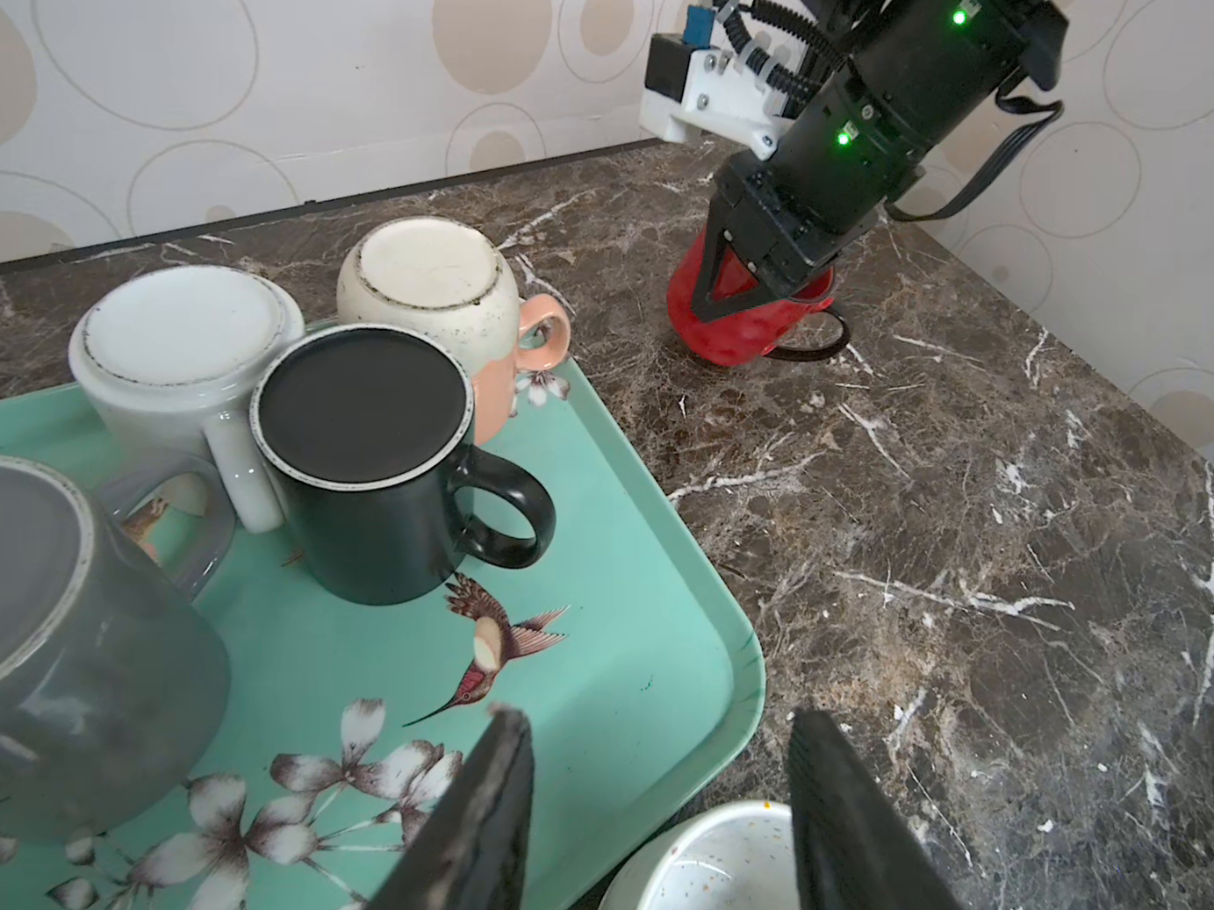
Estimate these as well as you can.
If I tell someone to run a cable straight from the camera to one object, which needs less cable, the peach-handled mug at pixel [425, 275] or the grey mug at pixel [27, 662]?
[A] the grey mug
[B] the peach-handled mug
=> [A] the grey mug
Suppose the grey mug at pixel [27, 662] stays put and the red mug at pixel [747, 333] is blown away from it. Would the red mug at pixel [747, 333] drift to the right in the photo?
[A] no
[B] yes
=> [B] yes
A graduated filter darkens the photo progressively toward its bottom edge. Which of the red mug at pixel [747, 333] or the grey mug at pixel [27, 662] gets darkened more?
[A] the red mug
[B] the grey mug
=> [B] the grey mug
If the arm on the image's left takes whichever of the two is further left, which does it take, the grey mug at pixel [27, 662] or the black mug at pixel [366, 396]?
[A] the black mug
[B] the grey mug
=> [B] the grey mug
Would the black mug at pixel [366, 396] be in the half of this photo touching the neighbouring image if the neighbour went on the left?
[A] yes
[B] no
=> [A] yes
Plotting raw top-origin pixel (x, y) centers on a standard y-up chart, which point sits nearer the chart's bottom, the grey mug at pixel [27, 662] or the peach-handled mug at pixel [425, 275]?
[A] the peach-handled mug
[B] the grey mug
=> [A] the peach-handled mug
